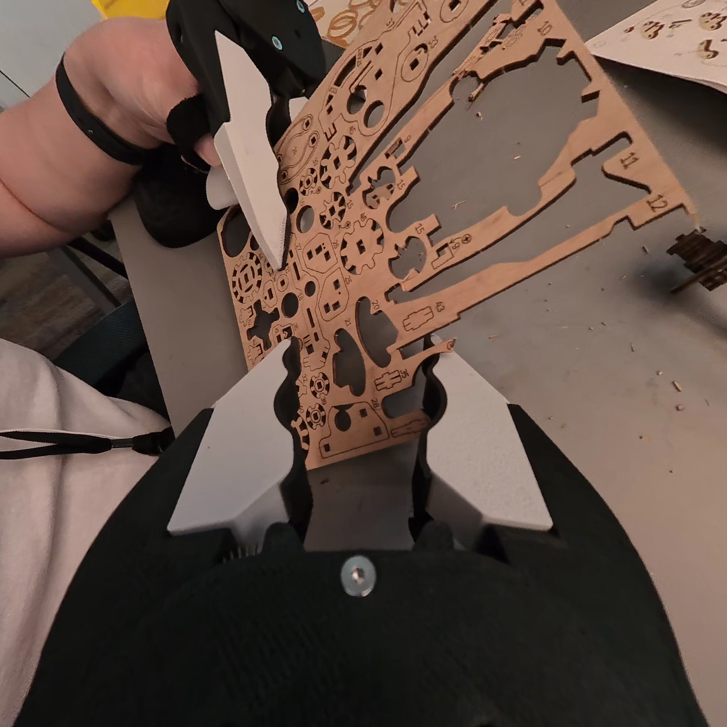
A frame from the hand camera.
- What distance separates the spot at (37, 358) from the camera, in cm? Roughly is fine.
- Around 26 centimetres.
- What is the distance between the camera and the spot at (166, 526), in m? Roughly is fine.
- Around 0.06 metres.
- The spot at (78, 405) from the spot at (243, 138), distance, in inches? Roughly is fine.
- Around 10 inches.
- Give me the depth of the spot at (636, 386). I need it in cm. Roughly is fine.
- Around 13 centimetres.
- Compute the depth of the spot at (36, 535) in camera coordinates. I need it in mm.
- Around 188 millimetres.
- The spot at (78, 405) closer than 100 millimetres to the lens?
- No.
